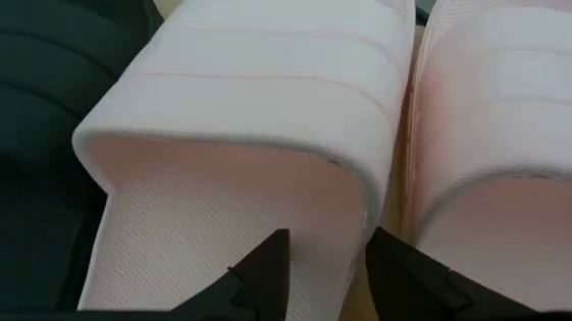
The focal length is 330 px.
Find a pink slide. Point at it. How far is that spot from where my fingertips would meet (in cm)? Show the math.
Where the fingertips would meet: at (326, 241), depth ≈ 10.9 cm
Pink slide: at (236, 138), depth ≈ 8.5 cm
Ahead = object depth - fingertip depth = 8.5 - 10.9 = -2.4 cm
Right of the fingertips ≈ -2.6 cm
Down from the fingertips ≈ -3.1 cm
Total distance = √(ahead² + right² + down²) = √((-2.4)² + (-2.6)² + (-3.1)²) = 4.7 cm
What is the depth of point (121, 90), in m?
0.098
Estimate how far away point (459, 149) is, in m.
0.090
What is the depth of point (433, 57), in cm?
11.9
